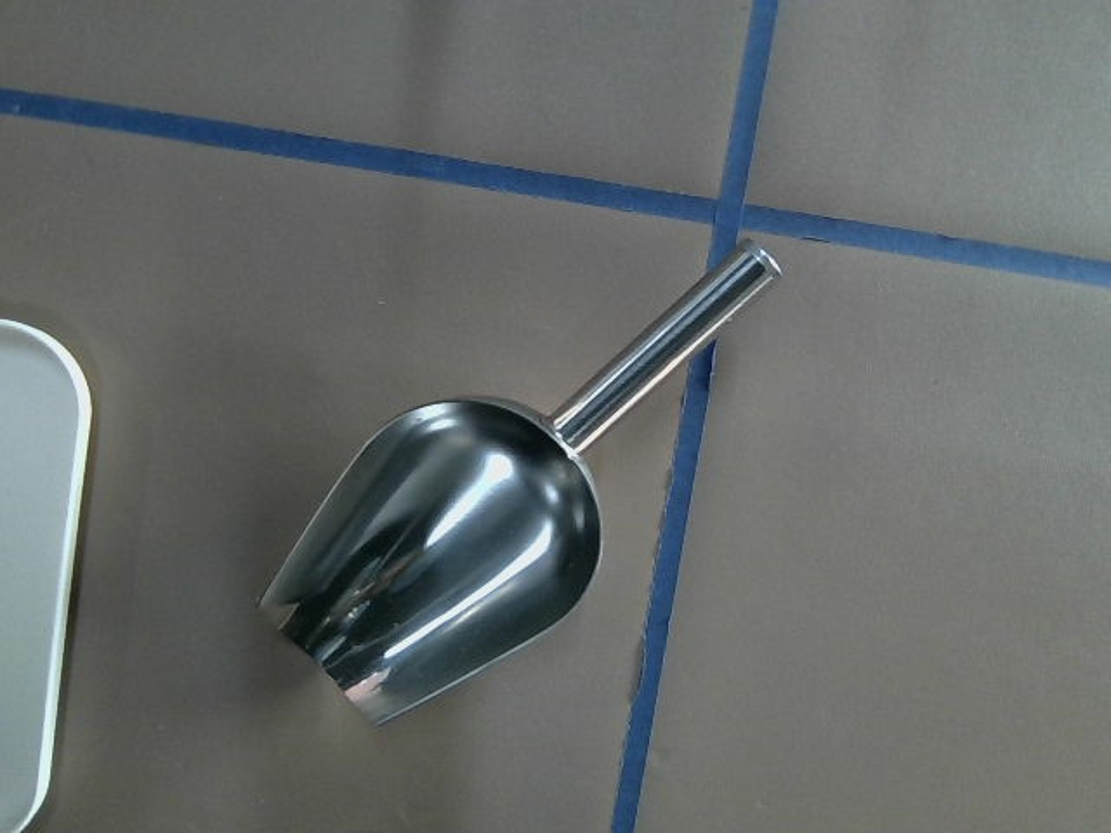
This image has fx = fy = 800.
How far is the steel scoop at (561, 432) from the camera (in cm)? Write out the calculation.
Physical size: about 23.2 cm
Edge pixels: (325, 669), (751, 243)
Apparent size = sqrt((751 - 325)^2 + (669 - 243)^2) = 602 px
Depth = focal length * physical size / apparent size = 800 * 23.2 / 602 = 30.8 cm
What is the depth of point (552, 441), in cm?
28.7
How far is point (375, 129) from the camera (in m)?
0.322
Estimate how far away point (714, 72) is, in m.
0.321
